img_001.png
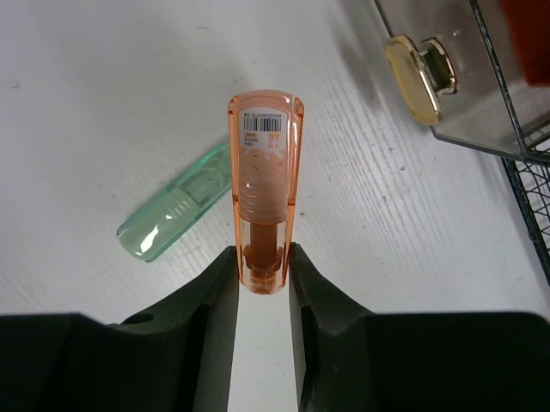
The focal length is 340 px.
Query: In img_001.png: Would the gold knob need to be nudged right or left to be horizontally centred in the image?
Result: left
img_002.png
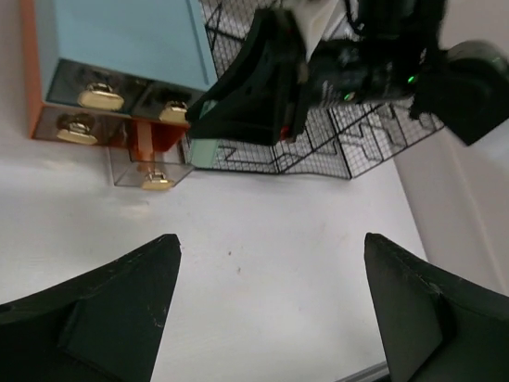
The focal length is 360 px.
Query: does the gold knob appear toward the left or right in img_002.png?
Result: left
